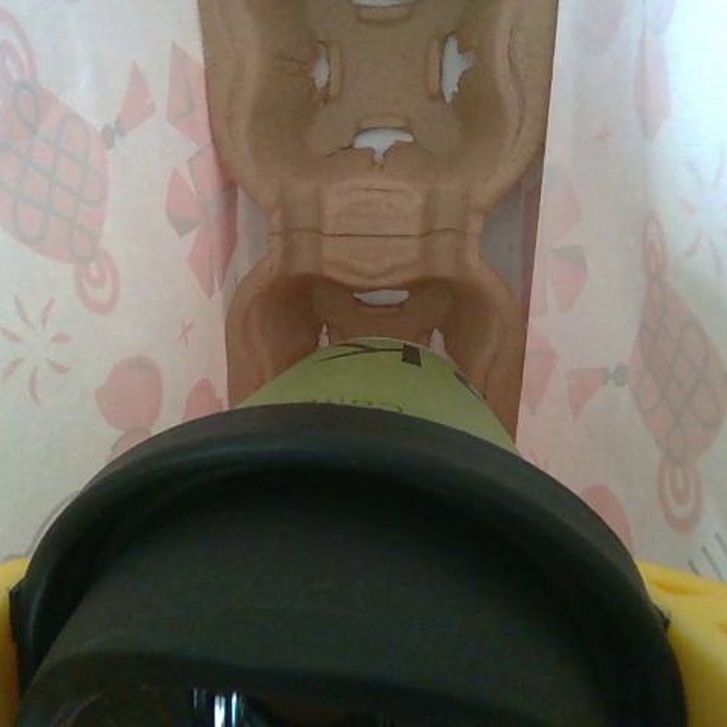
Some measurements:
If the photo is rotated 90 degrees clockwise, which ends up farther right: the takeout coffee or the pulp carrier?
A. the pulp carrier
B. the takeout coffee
A
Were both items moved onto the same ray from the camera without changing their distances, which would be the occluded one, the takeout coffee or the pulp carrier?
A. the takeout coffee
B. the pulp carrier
B
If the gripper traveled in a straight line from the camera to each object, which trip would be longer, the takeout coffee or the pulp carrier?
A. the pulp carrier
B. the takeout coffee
A
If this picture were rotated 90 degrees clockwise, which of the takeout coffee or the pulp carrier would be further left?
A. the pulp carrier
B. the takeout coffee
B
